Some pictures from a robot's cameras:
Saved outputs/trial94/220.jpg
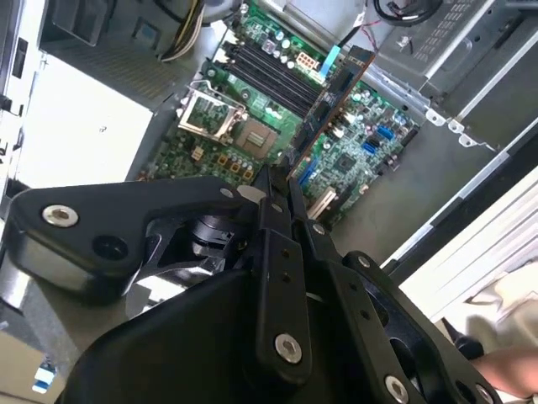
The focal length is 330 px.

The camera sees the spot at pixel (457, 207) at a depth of 267 millimetres.
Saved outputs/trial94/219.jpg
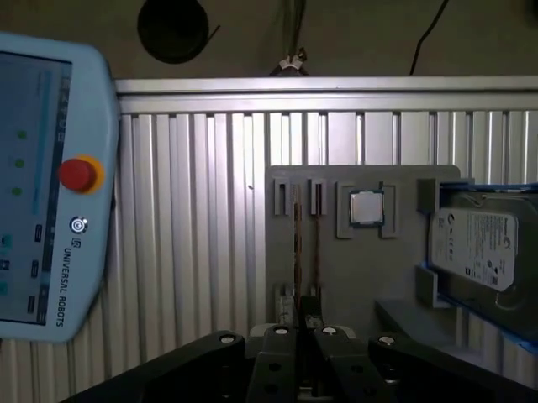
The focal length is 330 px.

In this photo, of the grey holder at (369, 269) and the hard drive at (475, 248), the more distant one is the grey holder.
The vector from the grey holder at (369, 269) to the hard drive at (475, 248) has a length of 108 millimetres.
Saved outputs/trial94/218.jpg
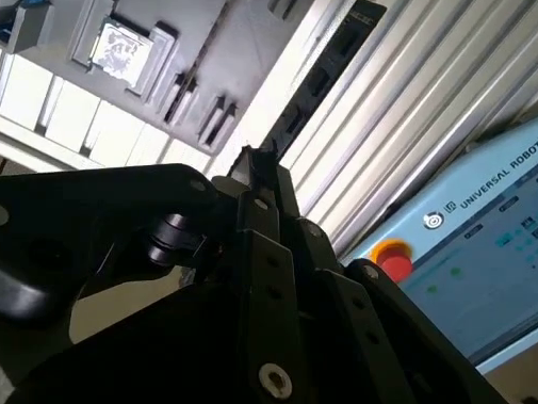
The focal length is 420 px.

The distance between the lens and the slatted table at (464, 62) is 330 millimetres.
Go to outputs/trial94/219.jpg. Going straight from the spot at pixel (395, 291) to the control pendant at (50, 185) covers 368 millimetres.
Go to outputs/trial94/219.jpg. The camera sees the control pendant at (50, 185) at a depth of 321 millimetres.
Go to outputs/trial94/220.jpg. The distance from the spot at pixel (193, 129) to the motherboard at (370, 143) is 206 millimetres.
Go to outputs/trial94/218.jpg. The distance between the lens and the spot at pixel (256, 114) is 345 millimetres.
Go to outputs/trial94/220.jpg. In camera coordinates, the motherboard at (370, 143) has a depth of 391 millimetres.
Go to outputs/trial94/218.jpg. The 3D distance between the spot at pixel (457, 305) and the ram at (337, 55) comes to 354 millimetres.
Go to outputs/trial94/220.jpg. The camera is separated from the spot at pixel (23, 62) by 218 millimetres.
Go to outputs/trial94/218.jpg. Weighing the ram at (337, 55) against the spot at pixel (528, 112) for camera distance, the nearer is the ram at (337, 55).
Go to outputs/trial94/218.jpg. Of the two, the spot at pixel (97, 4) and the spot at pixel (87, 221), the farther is the spot at pixel (97, 4).
